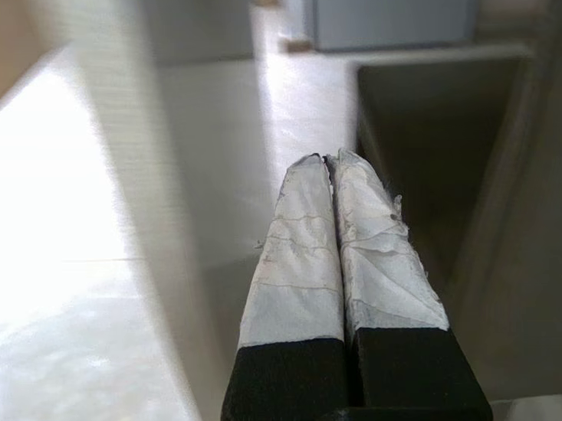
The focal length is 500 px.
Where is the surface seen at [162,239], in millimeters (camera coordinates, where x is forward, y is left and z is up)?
(362, 85, -21)

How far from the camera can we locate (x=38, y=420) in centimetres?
92.5

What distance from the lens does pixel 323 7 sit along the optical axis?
1934mm

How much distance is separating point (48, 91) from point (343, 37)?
125.1 cm

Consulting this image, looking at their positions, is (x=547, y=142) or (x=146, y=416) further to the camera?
(x=146, y=416)

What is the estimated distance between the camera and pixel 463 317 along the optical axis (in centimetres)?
30.2

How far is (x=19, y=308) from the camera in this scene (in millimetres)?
1144

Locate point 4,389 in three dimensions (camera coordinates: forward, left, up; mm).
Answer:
(980, 542, -352)

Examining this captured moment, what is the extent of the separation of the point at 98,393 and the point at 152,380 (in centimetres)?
10.3

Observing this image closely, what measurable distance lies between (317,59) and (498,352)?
76.86 inches

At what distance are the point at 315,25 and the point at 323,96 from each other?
31.4 centimetres

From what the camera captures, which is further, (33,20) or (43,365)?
(33,20)

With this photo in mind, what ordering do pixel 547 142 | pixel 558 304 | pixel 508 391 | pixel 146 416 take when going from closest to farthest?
pixel 547 142 < pixel 558 304 < pixel 508 391 < pixel 146 416

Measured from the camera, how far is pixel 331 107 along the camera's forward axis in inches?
73.07

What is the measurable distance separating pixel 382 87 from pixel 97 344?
80.4cm

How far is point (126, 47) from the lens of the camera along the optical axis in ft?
0.892

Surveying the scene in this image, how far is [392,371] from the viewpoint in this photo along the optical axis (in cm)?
7.4

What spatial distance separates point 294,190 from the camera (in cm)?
11.7

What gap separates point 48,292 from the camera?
1.178 m

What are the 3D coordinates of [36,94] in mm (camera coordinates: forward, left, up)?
(2056, 1017, 485)

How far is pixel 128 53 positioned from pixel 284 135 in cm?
144.2

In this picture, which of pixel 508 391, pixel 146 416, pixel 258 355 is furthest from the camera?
pixel 146 416

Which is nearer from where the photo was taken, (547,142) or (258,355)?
(258,355)
